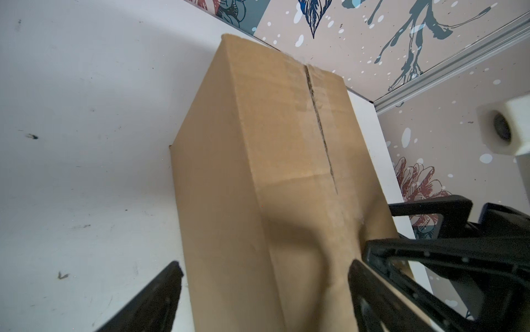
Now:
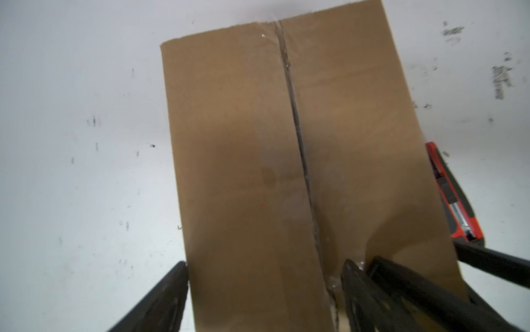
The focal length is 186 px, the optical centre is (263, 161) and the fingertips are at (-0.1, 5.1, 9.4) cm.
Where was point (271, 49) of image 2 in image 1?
[302, 78]
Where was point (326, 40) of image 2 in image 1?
[327, 88]
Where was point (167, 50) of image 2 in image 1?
[231, 42]
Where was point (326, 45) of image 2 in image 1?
[327, 90]
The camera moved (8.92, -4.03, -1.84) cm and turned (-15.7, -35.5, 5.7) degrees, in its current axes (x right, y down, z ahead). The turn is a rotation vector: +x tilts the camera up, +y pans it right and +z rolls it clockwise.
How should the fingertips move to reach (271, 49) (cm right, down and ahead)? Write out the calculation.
Match in image 1: (302, 78)
Lens distortion: small
Without the rotation = (302, 78) rotated by (15.7, 35.5, -5.7) degrees = (481, -77)
Disparity in x = 481 − 271 = 210 px
Pixels from centre = 481 − 263 = 218 px
Depth = (focal length × move right − pixels from centre × move ahead) ÷ disparity = (186 × 8.92 − 218 × (-1.84)) ÷ 210 = (1659.12 − (-401.12)) ÷ 210 = 2060.24 ÷ 210 = 9.8 cm
Right of the camera ≈ 0.4 cm
Down from the camera ≈ -5.5 cm
From the fingertips = (right, down, depth) − fingertips = (0.4, -5.5, 9.8) − (-0.1, 5.1, 9.4) = (0.5, -10.6, 0.4) cm
Would closing now pinch that exact spot? no
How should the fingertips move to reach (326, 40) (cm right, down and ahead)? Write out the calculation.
Match in image 1: (327, 88)
Lens distortion: small
Without the rotation = (327, 88) rotated by (15.7, 35.5, -5.7) degrees = (555, -90)
Disparity in x = 555 − 326 = 229 px
Pixels from centre = 555 − 263 = 292 px
Depth = (focal length × move right − pixels from centre × move ahead) ÷ disparity = (186 × 8.92 − 292 × (-1.84)) ÷ 229 = (1659.12 − (-537.28)) ÷ 229 = 2196.4 ÷ 229 = 9.6 cm
Right of the camera ≈ 3.3 cm
Down from the camera ≈ -5.8 cm
From the fingertips = (right, down, depth) − fingertips = (3.3, -5.8, 9.6) − (-0.1, 5.1, 9.4) = (3.4, -10.9, 0.2) cm
Would closing now pinch that exact spot? no
